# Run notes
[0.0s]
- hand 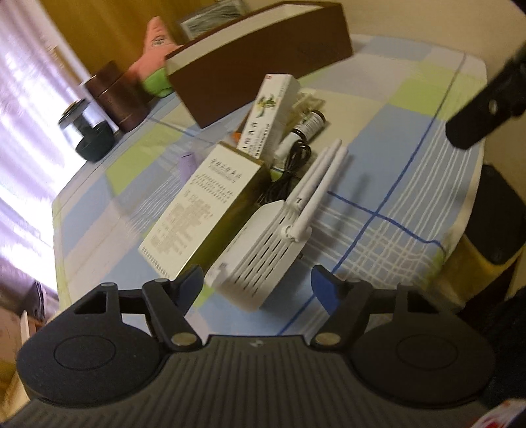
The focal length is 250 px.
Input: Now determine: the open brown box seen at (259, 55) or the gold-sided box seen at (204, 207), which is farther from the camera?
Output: open brown box
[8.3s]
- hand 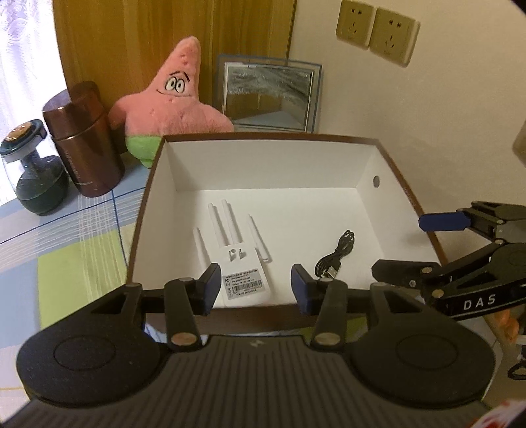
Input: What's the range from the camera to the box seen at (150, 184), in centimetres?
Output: 27.1
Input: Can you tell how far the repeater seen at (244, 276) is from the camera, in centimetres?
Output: 28.8
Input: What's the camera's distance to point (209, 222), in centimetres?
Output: 37.4
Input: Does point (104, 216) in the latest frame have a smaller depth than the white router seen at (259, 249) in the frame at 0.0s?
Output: No.
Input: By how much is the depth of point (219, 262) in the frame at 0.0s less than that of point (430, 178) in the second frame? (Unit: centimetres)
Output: 14.1
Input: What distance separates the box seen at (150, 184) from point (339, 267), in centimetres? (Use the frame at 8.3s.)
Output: 27.5
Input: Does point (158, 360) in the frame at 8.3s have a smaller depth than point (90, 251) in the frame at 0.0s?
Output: Yes.
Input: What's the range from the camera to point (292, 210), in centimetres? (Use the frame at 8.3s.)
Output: 40.4
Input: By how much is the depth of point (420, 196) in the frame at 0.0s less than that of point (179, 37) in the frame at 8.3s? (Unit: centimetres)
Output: 17.0
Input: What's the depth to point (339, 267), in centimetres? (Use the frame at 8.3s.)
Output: 33.1
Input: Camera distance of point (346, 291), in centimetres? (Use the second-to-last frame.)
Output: 9.8
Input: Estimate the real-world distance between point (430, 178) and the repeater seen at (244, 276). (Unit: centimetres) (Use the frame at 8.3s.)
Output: 34.2
